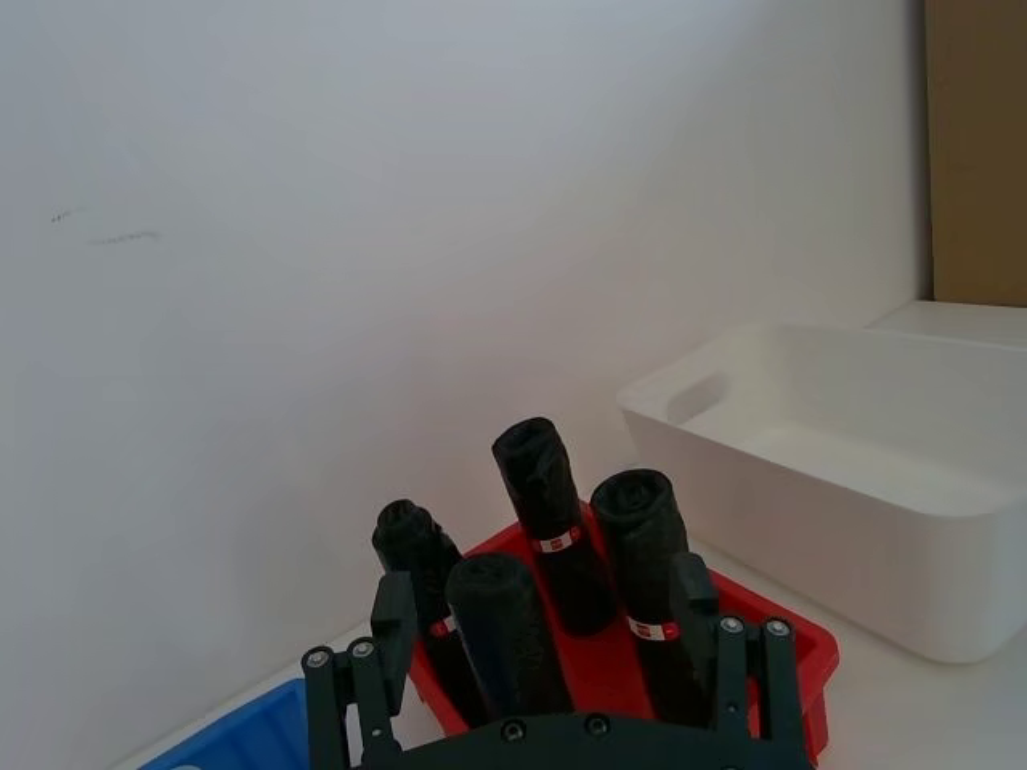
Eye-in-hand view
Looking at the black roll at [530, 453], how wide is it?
About 3.7cm.
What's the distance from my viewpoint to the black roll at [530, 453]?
Around 39.4cm.
